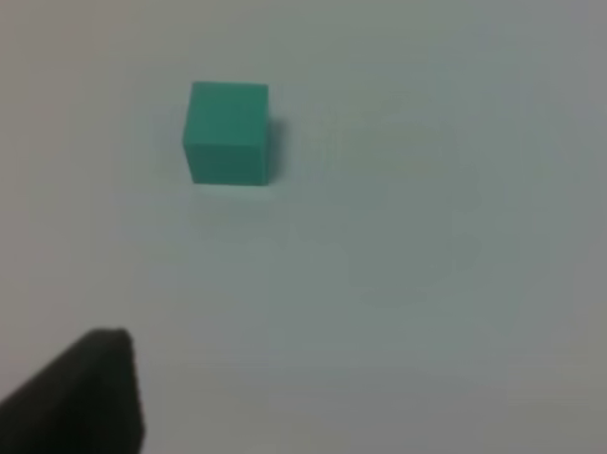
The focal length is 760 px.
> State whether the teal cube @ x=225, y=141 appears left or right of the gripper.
left
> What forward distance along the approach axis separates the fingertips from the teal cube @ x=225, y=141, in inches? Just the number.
9.9
